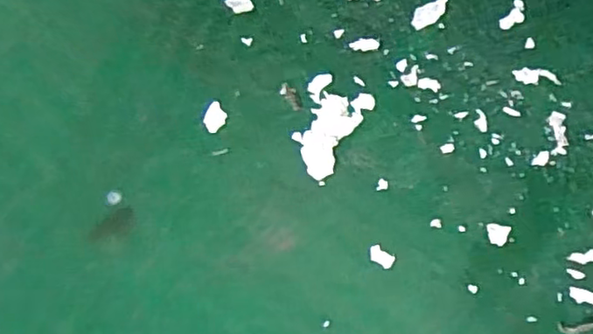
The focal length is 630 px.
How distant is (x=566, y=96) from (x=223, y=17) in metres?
0.415

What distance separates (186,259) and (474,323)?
29.3 centimetres

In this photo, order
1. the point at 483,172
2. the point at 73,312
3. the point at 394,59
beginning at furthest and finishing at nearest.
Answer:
1. the point at 394,59
2. the point at 483,172
3. the point at 73,312

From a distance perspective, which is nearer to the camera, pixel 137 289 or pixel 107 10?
pixel 137 289

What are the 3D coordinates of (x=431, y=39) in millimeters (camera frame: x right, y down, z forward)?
(162, -152, 759)

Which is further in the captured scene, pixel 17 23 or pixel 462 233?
pixel 17 23

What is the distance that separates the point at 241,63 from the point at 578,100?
389 mm

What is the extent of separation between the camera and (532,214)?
65.8 cm

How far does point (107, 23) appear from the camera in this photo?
2.556 feet

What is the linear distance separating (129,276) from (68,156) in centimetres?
16.0

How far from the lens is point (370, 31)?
30.33 inches

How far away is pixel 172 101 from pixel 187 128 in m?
0.041

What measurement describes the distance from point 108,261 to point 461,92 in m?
0.432

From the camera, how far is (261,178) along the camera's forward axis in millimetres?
680

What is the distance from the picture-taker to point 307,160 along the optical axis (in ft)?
2.263

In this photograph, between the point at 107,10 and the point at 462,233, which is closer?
the point at 462,233

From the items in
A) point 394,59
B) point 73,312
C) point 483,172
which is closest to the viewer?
point 73,312

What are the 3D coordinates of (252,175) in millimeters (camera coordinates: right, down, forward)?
(-48, 9, 682)

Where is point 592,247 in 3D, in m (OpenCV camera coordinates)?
(0.300, 0.081, 0.639)

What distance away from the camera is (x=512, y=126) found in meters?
0.704

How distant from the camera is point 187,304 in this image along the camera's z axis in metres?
0.619

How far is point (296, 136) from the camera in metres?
0.702

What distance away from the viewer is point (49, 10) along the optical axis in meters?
0.793
